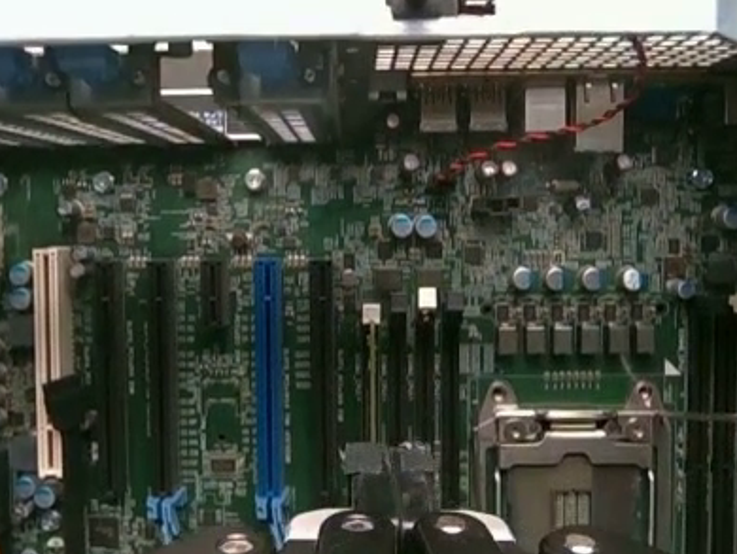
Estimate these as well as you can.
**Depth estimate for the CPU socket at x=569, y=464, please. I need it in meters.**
0.289 meters

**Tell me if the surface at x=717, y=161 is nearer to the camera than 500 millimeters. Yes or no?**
yes

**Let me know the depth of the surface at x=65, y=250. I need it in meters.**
0.275 meters

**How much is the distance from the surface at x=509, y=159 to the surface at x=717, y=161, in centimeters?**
8.0 centimeters

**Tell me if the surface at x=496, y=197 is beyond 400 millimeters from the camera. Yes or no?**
no

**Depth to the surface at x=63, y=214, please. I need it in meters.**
0.274 meters

